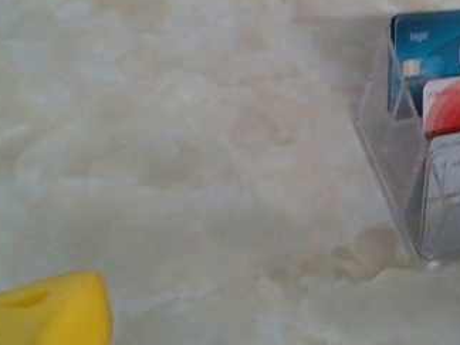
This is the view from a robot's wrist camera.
Along the tool's pointing axis, how far past the tip is the card holder at (443, 226)? Tell me briefly. To be level with the card holder at (443, 226), the gripper must still advance 0.163 metres.
gripper has to go right for the card holder at (443, 226)? yep
